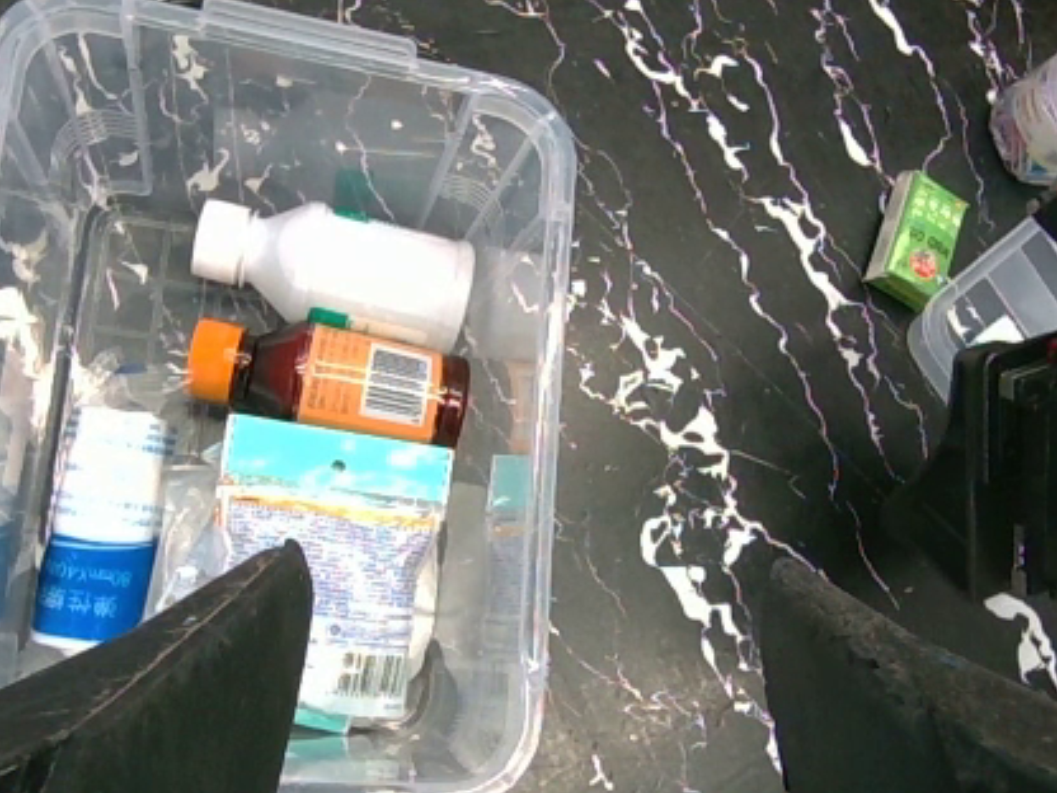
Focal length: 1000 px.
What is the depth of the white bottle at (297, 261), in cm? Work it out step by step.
Actual size ≈ 9.9 cm
Endpoints: (197, 241), (468, 295)
Size in the image = sqrt((468 - 197)^2 + (295 - 241)^2) = 276 px
Depth = focal length * actual size / size in the image = 1000 * 9.9 / 276 = 35.9 cm
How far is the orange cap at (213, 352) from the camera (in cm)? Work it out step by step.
Actual size ≈ 2.8 cm
Endpoints: (203, 400), (220, 323)
Size in the image = sqrt((220 - 203)^2 + (400 - 323)^2) = 79 px
Depth = focal length * actual size / size in the image = 1000 * 2.8 / 79 = 35.4 cm
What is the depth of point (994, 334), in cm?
49.5
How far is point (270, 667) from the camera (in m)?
0.131
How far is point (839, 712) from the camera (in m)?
0.108
